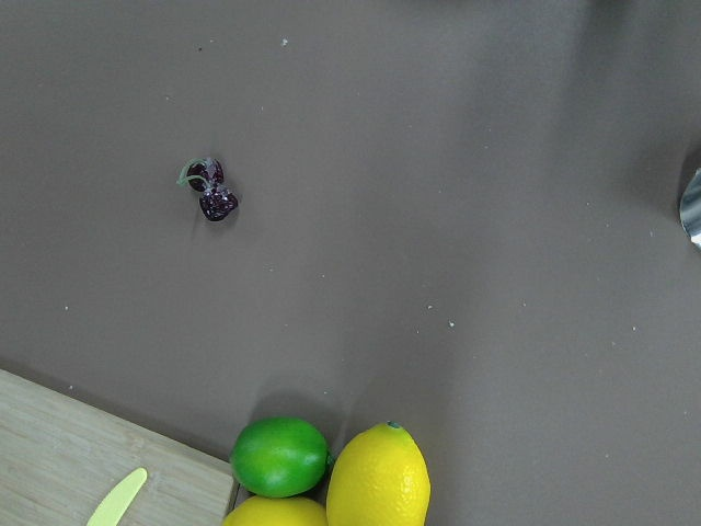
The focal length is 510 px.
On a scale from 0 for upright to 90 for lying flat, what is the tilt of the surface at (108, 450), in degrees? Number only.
85
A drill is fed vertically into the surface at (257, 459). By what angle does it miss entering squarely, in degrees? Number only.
13
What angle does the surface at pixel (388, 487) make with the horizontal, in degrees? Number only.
21
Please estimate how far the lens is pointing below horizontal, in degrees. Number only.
77
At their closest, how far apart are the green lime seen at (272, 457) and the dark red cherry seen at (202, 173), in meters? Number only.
0.175
